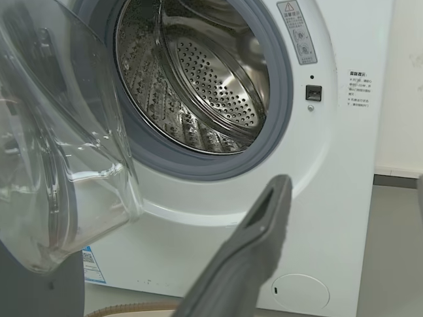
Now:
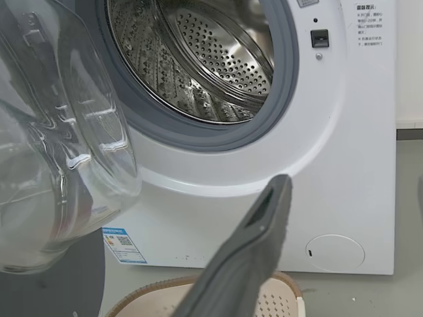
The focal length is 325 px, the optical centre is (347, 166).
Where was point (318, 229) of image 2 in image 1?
[288, 266]
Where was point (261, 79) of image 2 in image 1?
[250, 112]
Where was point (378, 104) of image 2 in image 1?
[359, 157]
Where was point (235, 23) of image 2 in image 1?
[232, 58]
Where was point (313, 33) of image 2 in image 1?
[308, 87]
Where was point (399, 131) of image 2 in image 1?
[376, 177]
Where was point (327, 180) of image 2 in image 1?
[302, 220]
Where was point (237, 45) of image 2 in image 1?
[231, 77]
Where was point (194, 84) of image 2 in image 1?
[183, 109]
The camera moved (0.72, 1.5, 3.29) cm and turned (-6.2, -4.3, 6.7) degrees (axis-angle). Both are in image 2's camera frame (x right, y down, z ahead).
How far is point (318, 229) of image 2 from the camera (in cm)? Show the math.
Match in image 1: (288, 266)
Lens distortion: small
With the camera's turn undone = (288, 266) rotated by (6.2, 4.3, -6.7) degrees = (324, 232)
Disparity in x = 324 - 318 = 6 px, too small to triangulate
Estimated depth ≈ 58.5 cm
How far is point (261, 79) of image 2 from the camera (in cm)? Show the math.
Match in image 1: (250, 112)
Lens distortion: small
With the camera's turn undone = (250, 112) rotated by (6.2, 4.3, -6.7) degrees = (267, 87)
Disparity in y = 87 - 79 = 8 px, too small to triangulate
Estimated depth ≈ 84.4 cm
